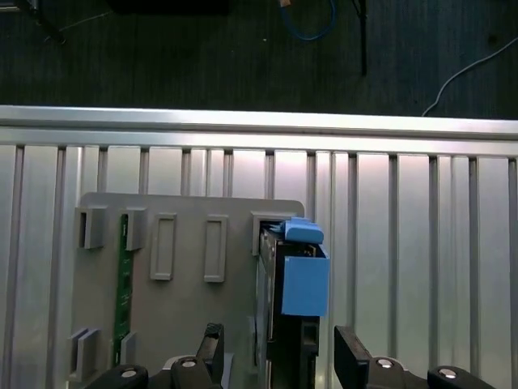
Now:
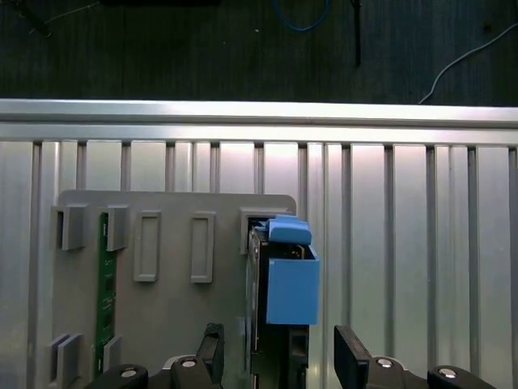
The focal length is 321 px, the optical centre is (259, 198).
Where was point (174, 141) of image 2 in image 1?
[190, 148]
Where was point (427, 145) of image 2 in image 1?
[430, 155]
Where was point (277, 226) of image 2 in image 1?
[292, 227]
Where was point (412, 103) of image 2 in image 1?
[416, 114]
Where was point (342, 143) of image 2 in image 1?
[349, 152]
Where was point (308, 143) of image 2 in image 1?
[317, 151]
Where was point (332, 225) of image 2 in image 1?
[338, 230]
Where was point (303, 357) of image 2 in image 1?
[313, 346]
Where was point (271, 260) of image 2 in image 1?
[286, 257]
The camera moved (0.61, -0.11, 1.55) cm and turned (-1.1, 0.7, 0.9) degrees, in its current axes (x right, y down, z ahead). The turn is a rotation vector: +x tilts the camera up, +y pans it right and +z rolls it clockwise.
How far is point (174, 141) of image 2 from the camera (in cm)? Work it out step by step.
In image 1: (190, 148)
Lens distortion: small
Corrected for the turn = (190, 148) rotated by (1.1, -0.7, -0.9) degrees = (185, 143)
Parallax in x = 185 - 174 = 11 px
Pixels from centre = 185 - 259 = -74 px
Depth = (focal length * move right - pixels from centre * move ahead) / parallax = (321 * 0.61 - (-74) * 1.55) / 11 = (195.81 - (-114.7)) / 11 = 310.51 / 11 = 28.2 cm
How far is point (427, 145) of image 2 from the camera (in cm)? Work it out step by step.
In image 1: (430, 155)
Lens distortion: small
Corrected for the turn = (430, 155) rotated by (1.1, -0.7, -0.9) degrees = (425, 146)
Parallax in x = 425 - 427 = -2 px, too small to triangulate
Depth by eye ≈ 29.6 cm
